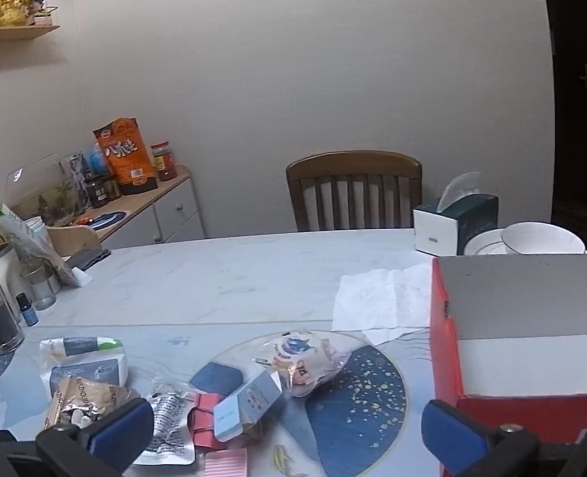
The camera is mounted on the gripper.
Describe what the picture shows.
A gripper reaches toward a light-coloured table holding assorted packets, a small carton, a white cloth and a red box, with a chair and a cluttered side counter behind it.
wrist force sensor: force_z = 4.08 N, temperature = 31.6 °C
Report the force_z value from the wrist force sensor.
The force_z reading is 4.08 N.
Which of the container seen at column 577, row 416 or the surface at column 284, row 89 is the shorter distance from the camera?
The container seen at column 577, row 416.
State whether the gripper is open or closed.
It is open.
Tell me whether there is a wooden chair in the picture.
Yes, there is.
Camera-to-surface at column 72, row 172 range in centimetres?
125.3 centimetres.
